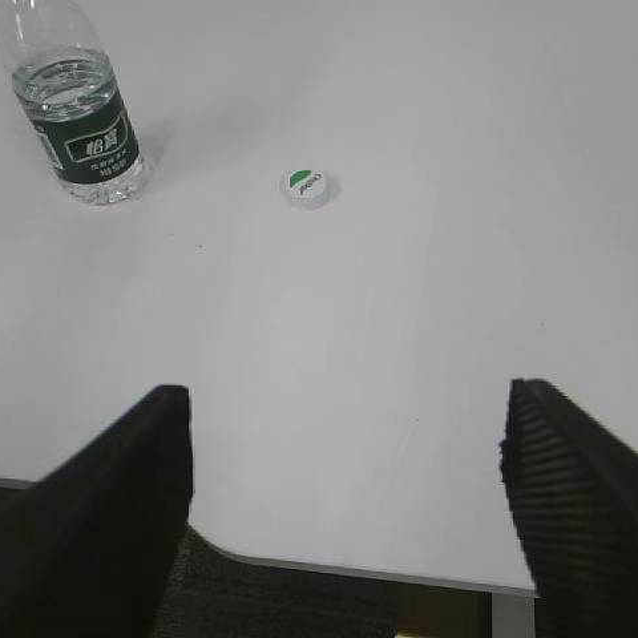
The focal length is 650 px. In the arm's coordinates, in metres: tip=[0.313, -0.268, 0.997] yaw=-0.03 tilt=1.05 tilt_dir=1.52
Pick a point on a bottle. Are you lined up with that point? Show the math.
Bottle: at (55, 60)
Where the gripper would land if it went straight down: (328, 632)
Gap right in the picture: about -0.159 m
Gap up in the picture: about 0.277 m
Picture right, in the arm's axes = (cos(yaw), sin(yaw)) = (cos(-0.03), sin(-0.03)) = (1.000, -0.030)
Picture up, in the arm's axes = (-sin(yaw), cos(yaw)) = (0.030, 1.000)
Move = gap right * picture right + gap up * picture up = -0.159 * (1.000, -0.030) + 0.277 * (0.030, 1.000) = (-0.151, 0.282) m
Goal = tip + move = (0.313, -0.268) + (-0.151, 0.282) = (0.162, 0.014) m
Distance to move = sqrt((-0.151)^2 + 0.282^2) = 0.320 m
Lined up (within 0.02 m)? 0.320 >= 0.02, so no
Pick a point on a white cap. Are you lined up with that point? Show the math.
White cap: at (306, 189)
Where the gripper would land if it went straight down: (328, 632)
Gap right in the picture: about -0.018 m
Gap up in the picture: about 0.274 m
Picture right, in the arm's axes = (cos(yaw), sin(yaw)) = (cos(-0.03), sin(-0.03)) = (1.000, -0.030)
Picture up, in the arm's axes = (-sin(yaw), cos(yaw)) = (0.030, 1.000)
Move = gap right * picture right + gap up * picture up = -0.018 * (1.000, -0.030) + 0.274 * (0.030, 1.000) = (-0.010, 0.275) m
Goal = tip + move = (0.313, -0.268) + (-0.010, 0.275) = (0.303, 0.007) m
Distance to move = sqrt((-0.010)^2 + 0.275^2) = 0.275 m
Lined up (within 0.02 m)? 0.275 >= 0.02, so no
